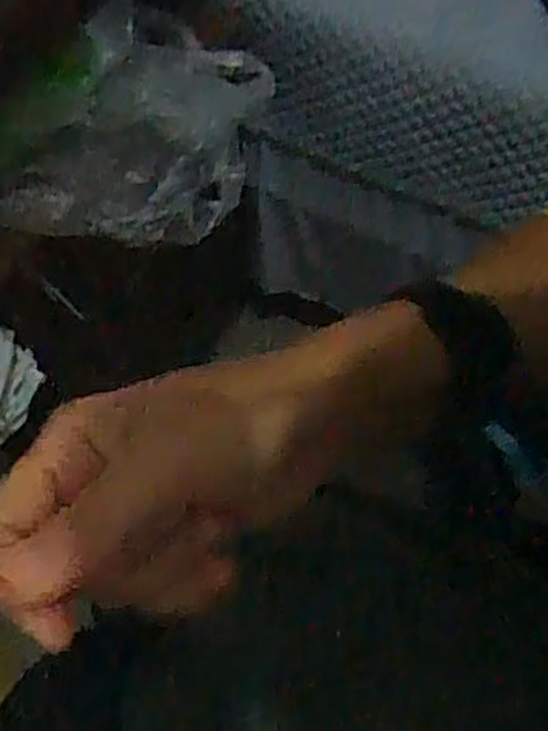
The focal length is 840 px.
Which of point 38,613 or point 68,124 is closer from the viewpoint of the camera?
point 38,613

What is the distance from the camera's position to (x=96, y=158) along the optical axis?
0.620m

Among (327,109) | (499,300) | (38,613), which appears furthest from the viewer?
(327,109)

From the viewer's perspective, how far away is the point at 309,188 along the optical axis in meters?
0.812

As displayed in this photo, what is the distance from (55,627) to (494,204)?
59.4 centimetres

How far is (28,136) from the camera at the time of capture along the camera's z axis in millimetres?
608

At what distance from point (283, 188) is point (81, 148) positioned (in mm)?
247

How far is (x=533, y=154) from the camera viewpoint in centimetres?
68.3

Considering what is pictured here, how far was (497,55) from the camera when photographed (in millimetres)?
686

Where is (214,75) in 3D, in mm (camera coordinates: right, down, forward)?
(-44, -218, 638)

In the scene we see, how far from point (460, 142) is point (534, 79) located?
7.6 centimetres

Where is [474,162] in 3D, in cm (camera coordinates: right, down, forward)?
(17.3, -17.4, 71.8)

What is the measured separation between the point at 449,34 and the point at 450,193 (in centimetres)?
13.6

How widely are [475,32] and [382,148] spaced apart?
0.126 m

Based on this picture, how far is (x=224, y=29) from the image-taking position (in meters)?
0.723

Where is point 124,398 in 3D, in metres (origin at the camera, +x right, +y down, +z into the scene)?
(-0.049, 0.011, 0.280)

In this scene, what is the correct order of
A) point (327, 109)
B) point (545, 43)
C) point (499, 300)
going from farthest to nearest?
point (327, 109) → point (545, 43) → point (499, 300)

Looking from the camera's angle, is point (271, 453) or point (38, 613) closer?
point (38, 613)

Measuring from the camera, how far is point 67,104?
0.614 metres

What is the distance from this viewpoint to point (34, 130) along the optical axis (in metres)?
0.609

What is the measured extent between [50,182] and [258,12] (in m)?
0.257

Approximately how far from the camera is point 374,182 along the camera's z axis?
2.621 feet
